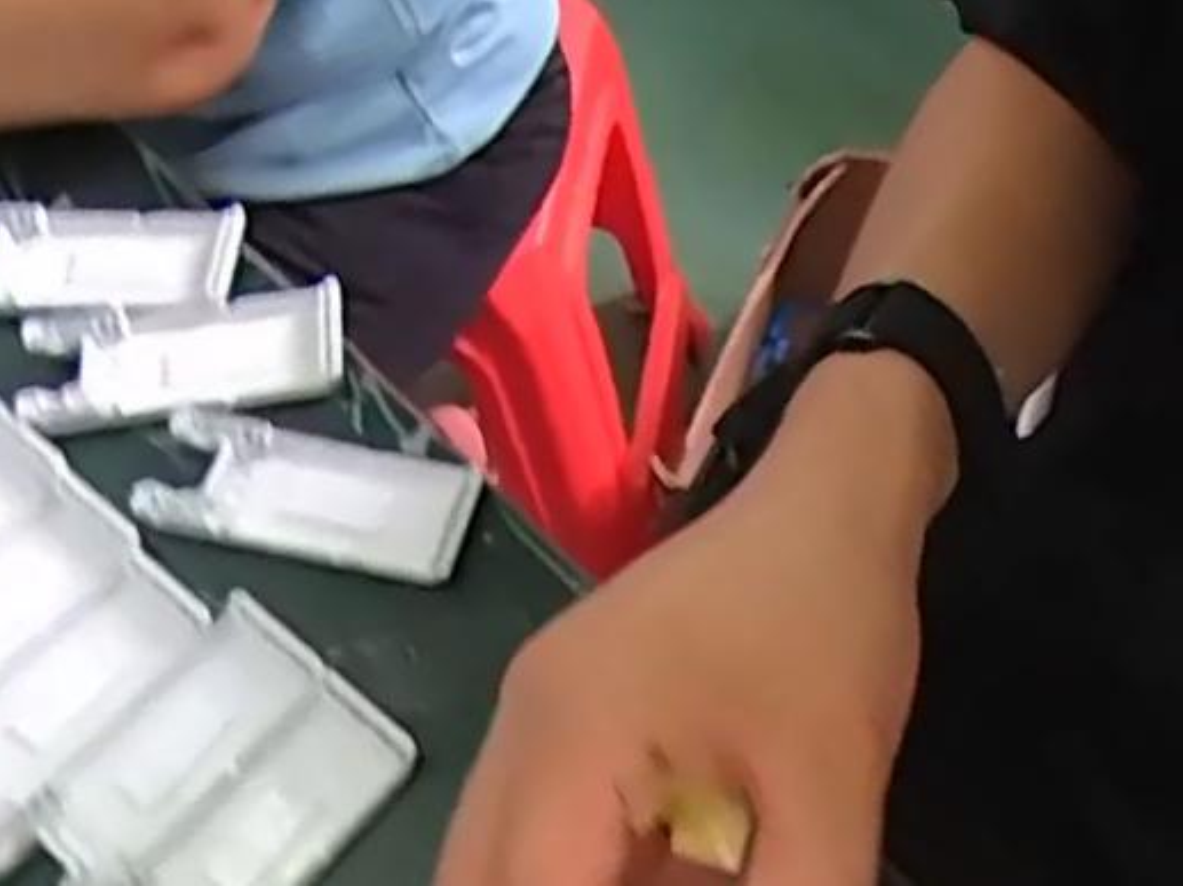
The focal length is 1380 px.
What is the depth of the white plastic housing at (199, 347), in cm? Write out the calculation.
Opposite edges: (14, 397), (344, 341)
Real size ≈ 11.3 cm
Size in the image = √((344 - 14)² + (397 - 341)²) = 335 px
Depth = focal length × real size / size in the image = 1380 × 11.3 / 335 = 46.5 cm
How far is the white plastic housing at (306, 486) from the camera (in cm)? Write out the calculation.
Opposite edges: (135, 483), (460, 552)
Real size ≈ 10.5 cm
Size in the image = √((460 - 135)² + (552 - 483)²) = 332 px
Depth = focal length × real size / size in the image = 1380 × 10.5 / 332 = 43.6 cm
